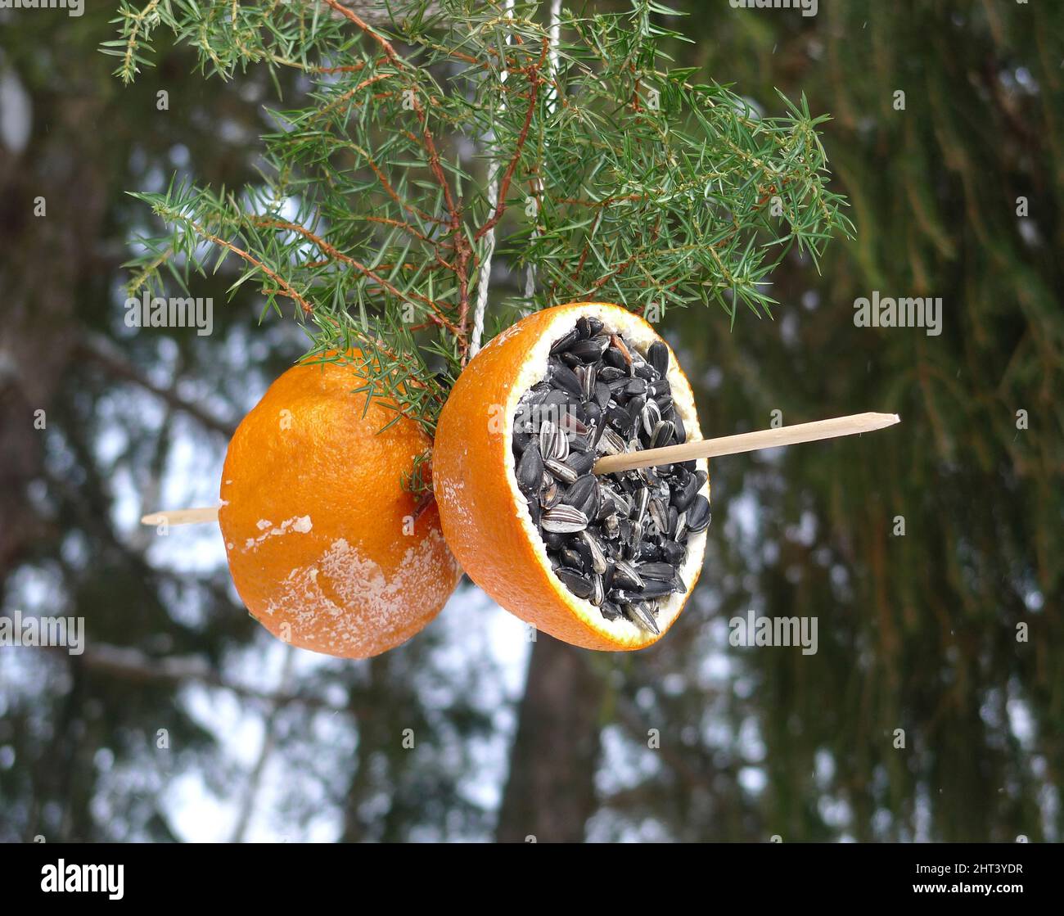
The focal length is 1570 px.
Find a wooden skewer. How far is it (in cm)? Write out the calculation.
Location: (656, 457)
Edge pixels: (141, 521), (896, 419)
Span in pixels = √((896 − 141)² + (521 − 419)²) = 762 px
Actual span ≈ 16.9 cm
Depth = focal length × actual span / span in pixels = 1570 × 16.9 / 762 = 34.8 cm
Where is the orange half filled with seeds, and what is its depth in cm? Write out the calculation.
Location: (554, 487)
Edge pixels: (545, 312), (606, 647)
Span in pixels = √((606 − 545)² + (647 − 312)²) = 341 px
Actual span ≈ 8.1 cm
Depth = focal length × actual span / span in pixels = 1570 × 8.1 / 341 = 37.3 cm
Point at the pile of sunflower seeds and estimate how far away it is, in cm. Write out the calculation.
Location: (609, 508)
Edge pixels: (579, 319), (637, 624)
Span in pixels = √((637 − 579)² + (624 − 319)²) = 310 px
Actual span ≈ 7.4 cm
Depth = focal length × actual span / span in pixels = 1570 × 7.4 / 310 = 37.5 cm
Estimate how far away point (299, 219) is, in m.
0.415
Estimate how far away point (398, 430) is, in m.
0.407
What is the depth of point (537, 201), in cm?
41.6
